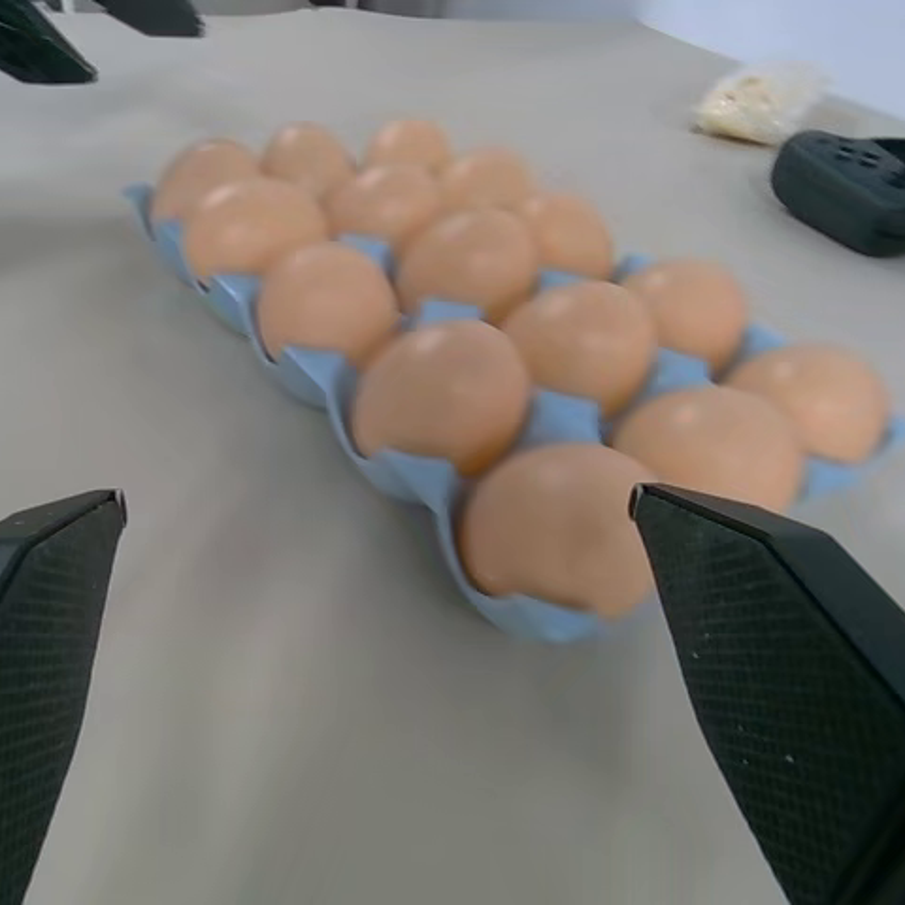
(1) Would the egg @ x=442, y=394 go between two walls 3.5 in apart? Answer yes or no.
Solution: Yes
